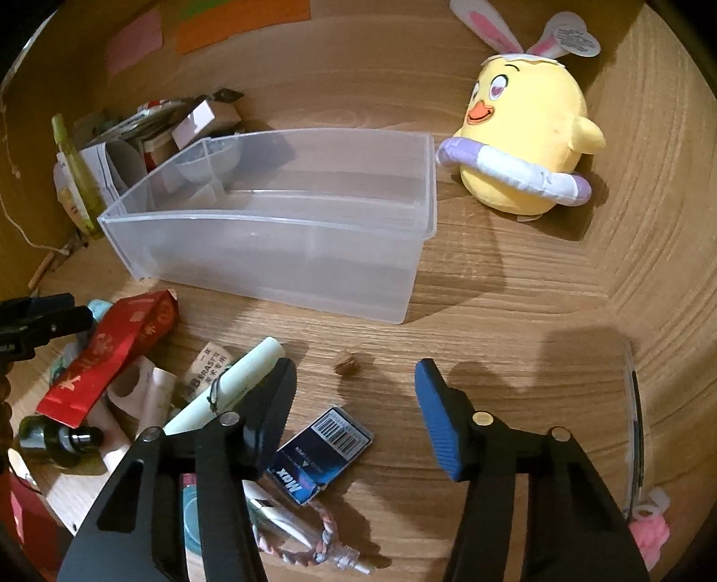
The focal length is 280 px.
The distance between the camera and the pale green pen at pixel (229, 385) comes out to 5 inches.
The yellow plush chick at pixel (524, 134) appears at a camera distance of 6 inches.
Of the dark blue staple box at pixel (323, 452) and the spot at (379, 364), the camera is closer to the dark blue staple box at pixel (323, 452).
